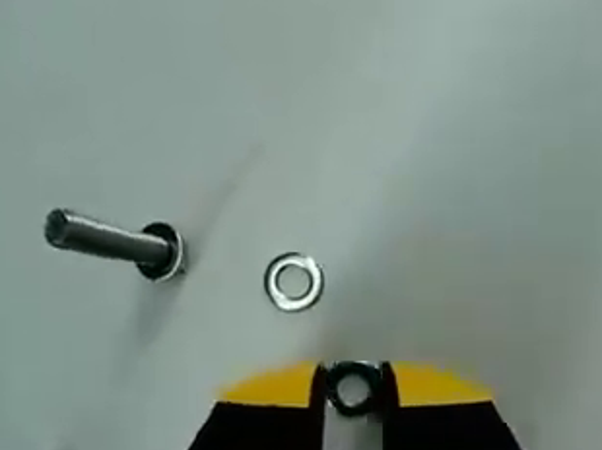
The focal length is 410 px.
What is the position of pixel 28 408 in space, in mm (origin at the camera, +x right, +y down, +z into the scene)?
(-127, 87, 145)

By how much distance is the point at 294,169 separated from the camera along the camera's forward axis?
143 mm

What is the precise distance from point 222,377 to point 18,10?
0.248m

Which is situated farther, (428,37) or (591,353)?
(428,37)

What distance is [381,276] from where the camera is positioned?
0.434ft

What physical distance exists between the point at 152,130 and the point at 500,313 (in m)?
0.146

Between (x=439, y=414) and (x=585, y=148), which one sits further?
(x=585, y=148)

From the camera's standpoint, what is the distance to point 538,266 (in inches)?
4.86

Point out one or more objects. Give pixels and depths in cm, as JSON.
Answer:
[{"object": "washer", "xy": [354, 388], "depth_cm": 12.7}, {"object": "threaded stud", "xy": [113, 239], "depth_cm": 10.6}, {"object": "white desk", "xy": [340, 0], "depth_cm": 15.3}]

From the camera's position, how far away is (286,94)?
149 mm

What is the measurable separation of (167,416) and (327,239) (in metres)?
0.089

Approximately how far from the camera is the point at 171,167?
15.1 centimetres

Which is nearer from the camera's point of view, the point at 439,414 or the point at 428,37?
the point at 439,414

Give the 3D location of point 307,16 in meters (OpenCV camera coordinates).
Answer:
(0.001, -0.085, 0.153)

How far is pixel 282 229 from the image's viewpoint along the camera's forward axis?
0.140 meters

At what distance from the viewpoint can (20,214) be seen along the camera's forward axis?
161 mm

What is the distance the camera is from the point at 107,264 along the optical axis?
0.149m

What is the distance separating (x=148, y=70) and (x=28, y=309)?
0.119 metres
